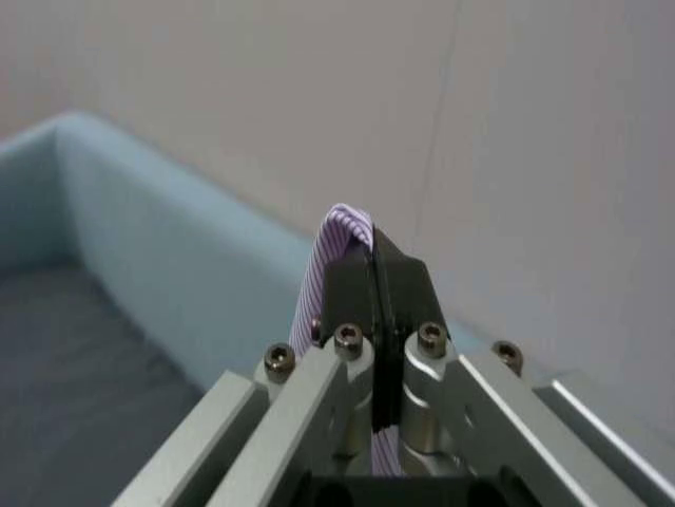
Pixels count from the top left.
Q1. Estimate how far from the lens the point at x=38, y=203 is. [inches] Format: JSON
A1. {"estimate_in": 43.1}

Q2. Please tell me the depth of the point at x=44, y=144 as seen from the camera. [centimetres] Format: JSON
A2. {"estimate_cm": 106.5}

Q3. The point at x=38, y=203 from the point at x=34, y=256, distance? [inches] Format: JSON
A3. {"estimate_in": 5.5}

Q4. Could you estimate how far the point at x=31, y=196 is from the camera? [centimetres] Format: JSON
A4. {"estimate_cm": 107.7}

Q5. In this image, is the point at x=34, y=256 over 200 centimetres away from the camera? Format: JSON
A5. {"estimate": false}

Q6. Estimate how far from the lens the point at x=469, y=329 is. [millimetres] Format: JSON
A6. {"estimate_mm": 566}

